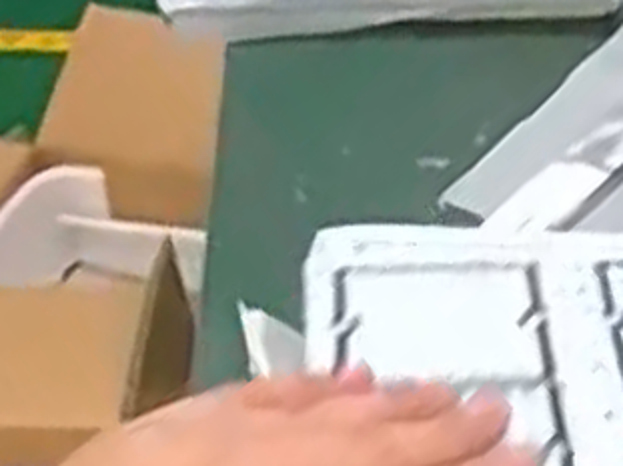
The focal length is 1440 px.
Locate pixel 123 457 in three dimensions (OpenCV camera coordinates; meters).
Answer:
(-0.044, 0.053, 0.344)

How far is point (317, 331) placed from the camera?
16.89 inches

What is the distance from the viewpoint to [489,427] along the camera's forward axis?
389 mm

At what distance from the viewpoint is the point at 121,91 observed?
1377 mm

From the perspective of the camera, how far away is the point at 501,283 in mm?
443

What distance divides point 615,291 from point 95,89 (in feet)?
3.25

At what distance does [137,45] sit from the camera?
1.38 m

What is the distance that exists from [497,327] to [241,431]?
0.346 ft

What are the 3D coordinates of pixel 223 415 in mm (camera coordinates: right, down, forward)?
(-22, 46, 362)

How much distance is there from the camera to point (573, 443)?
0.39 metres

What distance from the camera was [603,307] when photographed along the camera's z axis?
433 mm

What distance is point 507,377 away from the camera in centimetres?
41.2

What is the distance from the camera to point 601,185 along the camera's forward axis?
670mm

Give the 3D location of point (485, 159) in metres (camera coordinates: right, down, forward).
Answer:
(0.085, -0.036, 0.698)
